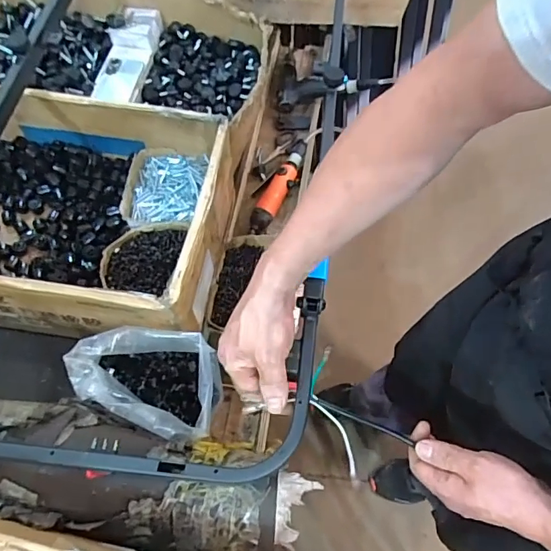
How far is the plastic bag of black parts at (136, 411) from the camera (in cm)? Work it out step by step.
Edge pixels: (69, 382), (221, 382)
Actual size across the view ≈ 20.1 cm
Size in the image = 221 − 69 = 152 px
Focal length ≈ 470 px
Depth = focal length × actual size ÷ size in the image = 470 × 20.1 ÷ 152 = 62.2 cm
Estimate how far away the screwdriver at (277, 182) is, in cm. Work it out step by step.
Edge pixels: (305, 143), (250, 232)
Actual size across the view ≈ 20.7 cm
Size in the image = √((305 − 250)² + (232 − 143)²) = 105 px
Depth = focal length × actual size ÷ size in the image = 470 × 20.7 ÷ 105 = 92.7 cm
